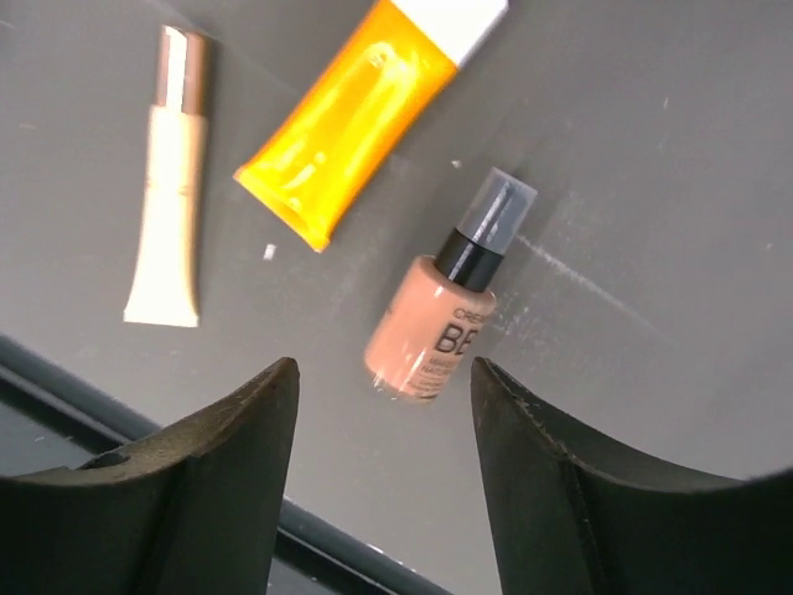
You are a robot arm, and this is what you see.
### Should I tell a person facing the camera to turn to their right from the slim peach tube located at [167, 186] to find the yellow-orange tube located at [353, 118]?
a: no
b: yes
a

### In a left-right flipped copy of this picture, which side would the slim peach tube located at [167, 186] be on relative to the yellow-orange tube located at [353, 118], left or right?
a: right
b: left
a

